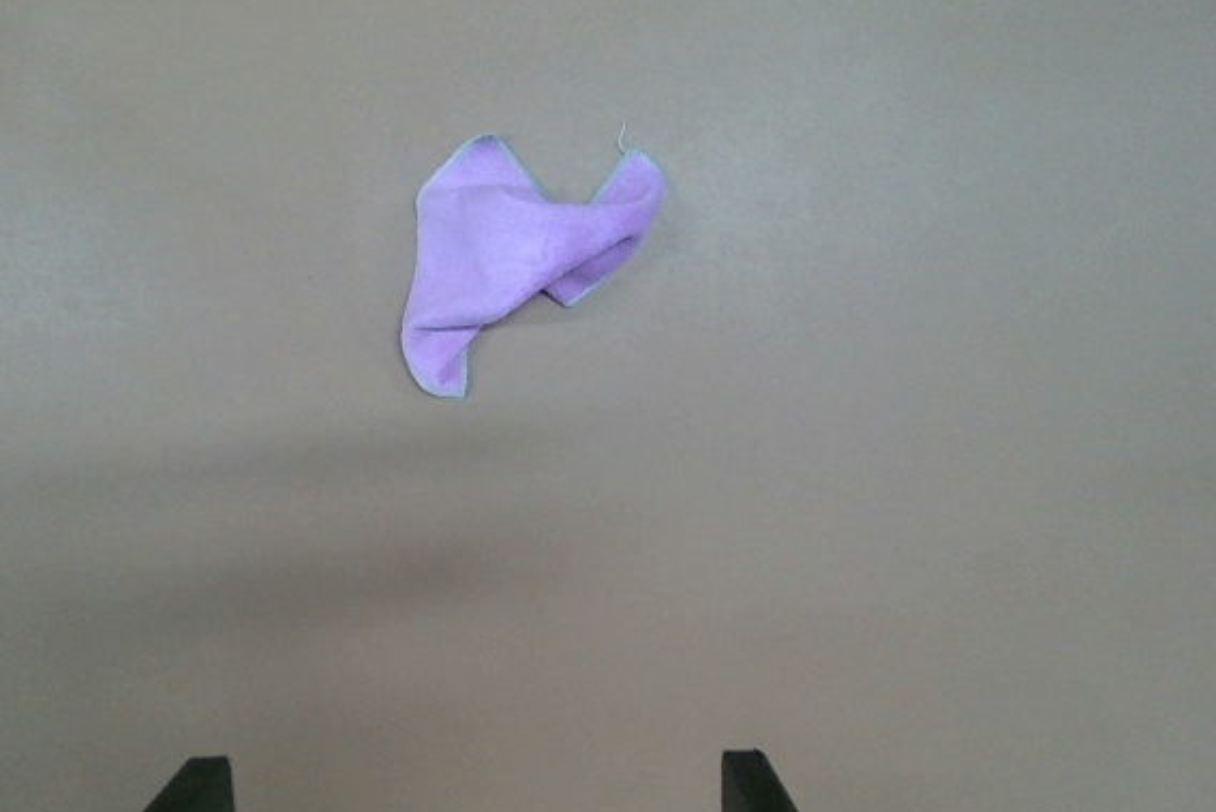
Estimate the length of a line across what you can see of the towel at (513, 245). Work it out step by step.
Actual size ~ 13.2 cm
Edge pixels: (446, 162), (562, 305)
Apparent size = sqrt((562 - 446)**2 + (305 - 162)**2) = 184 px
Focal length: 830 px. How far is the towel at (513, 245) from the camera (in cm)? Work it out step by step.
Depth = focal length * actual size / apparent size = 830 * 13.2 / 184 = 59.5 cm
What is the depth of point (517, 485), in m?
0.642
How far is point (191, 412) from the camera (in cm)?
63.5
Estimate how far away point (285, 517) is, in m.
0.650
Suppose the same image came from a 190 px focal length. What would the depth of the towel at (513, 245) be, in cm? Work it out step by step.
Depth = focal length * actual size / apparent size = 190 * 13.2 / 184 = 13.6 cm
